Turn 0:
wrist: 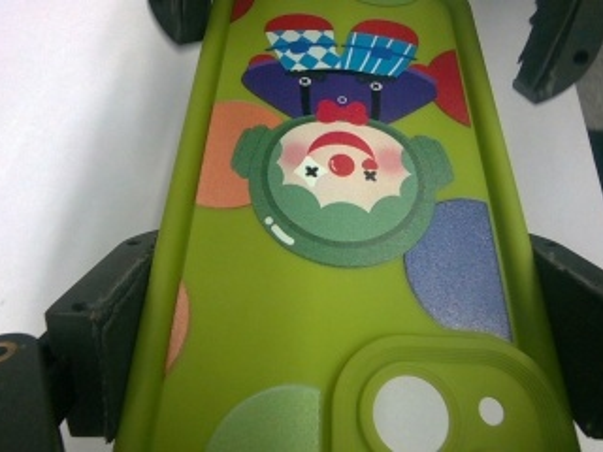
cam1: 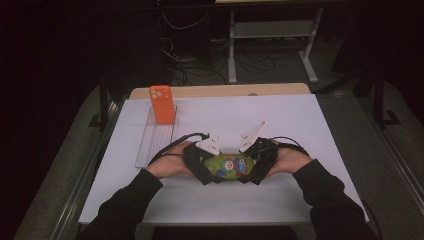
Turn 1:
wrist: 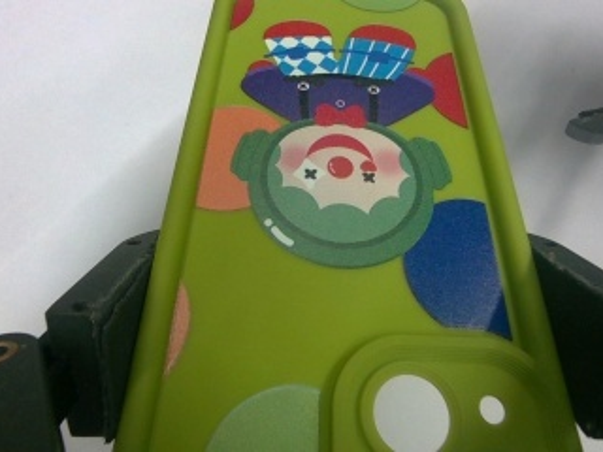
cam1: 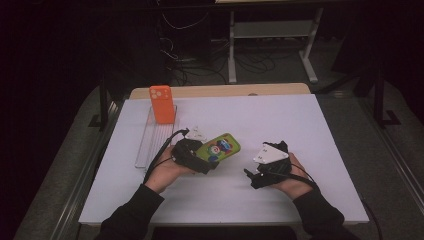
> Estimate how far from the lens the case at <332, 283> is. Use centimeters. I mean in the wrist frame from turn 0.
Around 7.6 cm.
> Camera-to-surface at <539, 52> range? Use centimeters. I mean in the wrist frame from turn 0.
Around 9.5 cm.
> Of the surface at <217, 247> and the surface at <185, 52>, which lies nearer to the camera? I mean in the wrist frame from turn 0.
The surface at <217, 247>.
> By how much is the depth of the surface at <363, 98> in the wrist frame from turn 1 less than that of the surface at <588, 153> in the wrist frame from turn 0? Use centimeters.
10.2 cm.
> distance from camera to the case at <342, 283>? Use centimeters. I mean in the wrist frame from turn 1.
Around 7.6 cm.
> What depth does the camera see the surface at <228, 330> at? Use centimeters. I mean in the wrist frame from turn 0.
Around 7.2 cm.
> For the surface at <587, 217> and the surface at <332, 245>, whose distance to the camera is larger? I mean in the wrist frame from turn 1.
The surface at <587, 217>.
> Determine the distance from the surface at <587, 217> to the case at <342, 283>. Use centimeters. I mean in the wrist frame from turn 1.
Around 18.1 cm.
